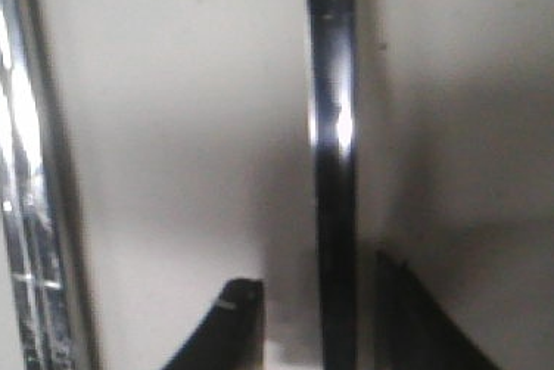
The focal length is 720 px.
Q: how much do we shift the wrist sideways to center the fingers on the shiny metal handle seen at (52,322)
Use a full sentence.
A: In the left-right direction, the shiny metal handle seen at (52,322) is displaced from the claw by 53 mm to the left.
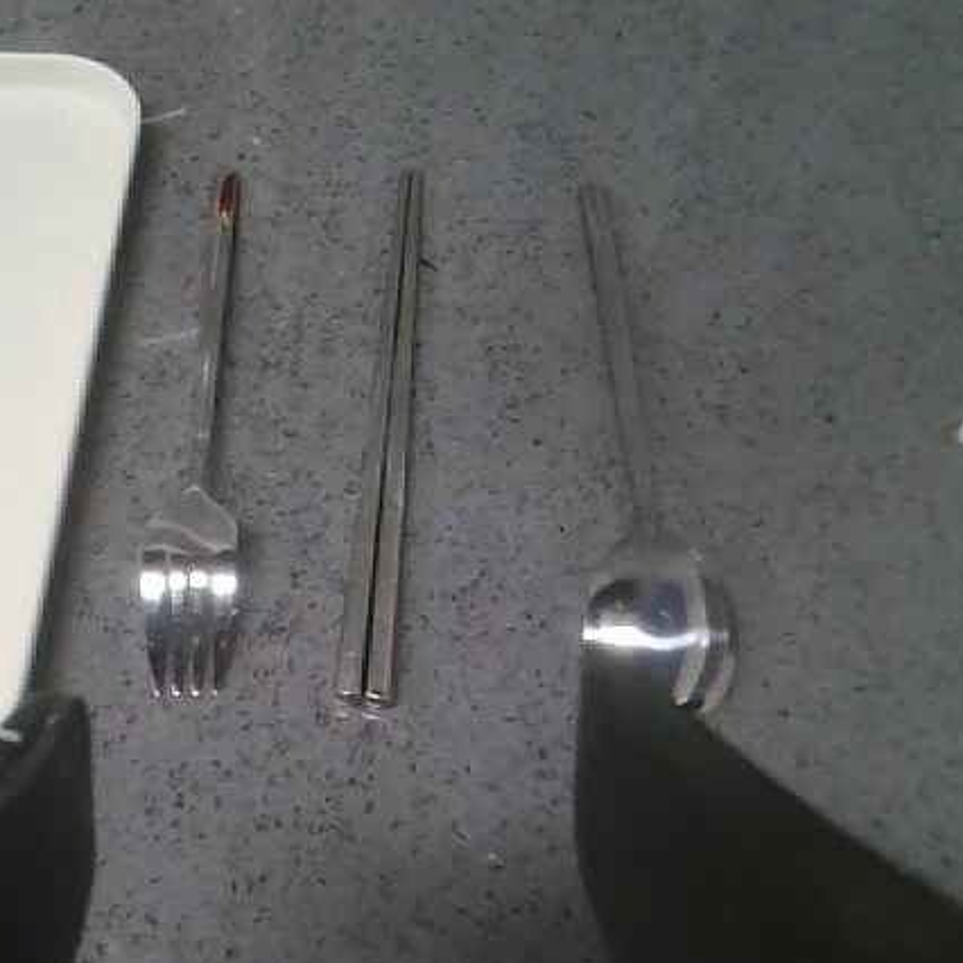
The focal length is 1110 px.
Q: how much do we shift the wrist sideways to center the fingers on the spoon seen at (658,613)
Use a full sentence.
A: In the left-right direction, the spoon seen at (658,613) is displaced from the claw by 82 mm to the right.
